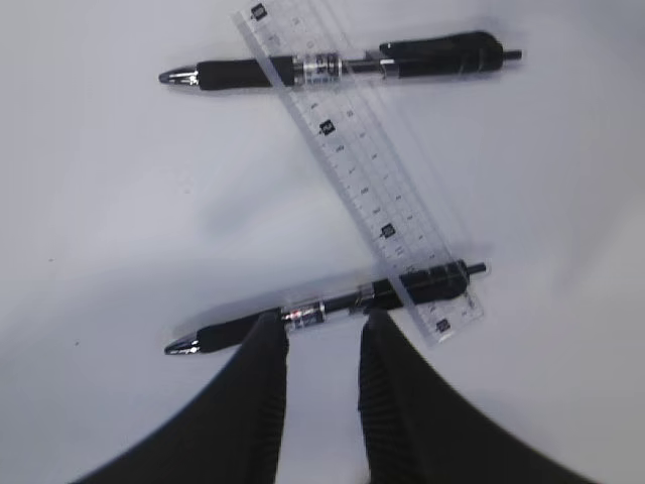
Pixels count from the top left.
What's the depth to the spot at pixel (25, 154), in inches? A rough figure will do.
8 in.
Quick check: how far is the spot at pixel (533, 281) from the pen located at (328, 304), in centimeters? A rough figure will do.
10 cm.
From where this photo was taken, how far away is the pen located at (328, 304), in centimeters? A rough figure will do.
23 cm.
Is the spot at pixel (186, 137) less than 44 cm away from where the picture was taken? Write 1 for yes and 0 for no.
1
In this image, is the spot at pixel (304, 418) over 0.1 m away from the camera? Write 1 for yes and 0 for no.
1
